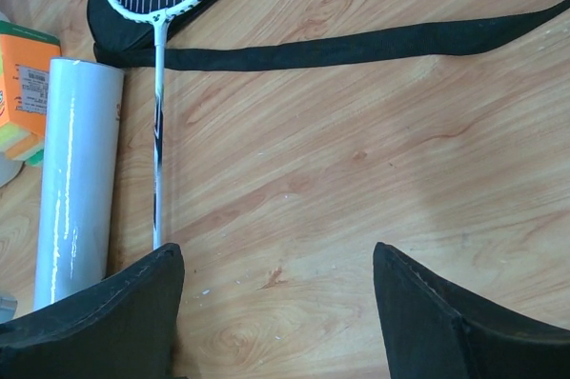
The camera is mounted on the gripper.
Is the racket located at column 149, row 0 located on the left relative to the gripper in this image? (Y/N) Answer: Y
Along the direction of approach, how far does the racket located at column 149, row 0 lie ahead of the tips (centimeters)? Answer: 28.3
